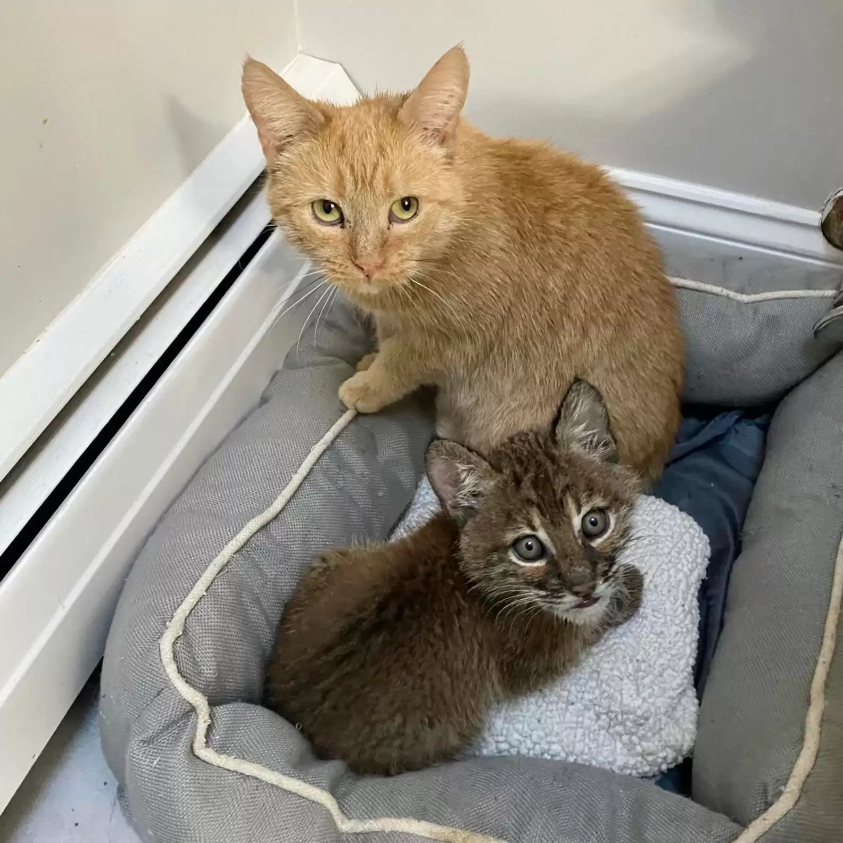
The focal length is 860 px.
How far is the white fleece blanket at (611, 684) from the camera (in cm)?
45.9
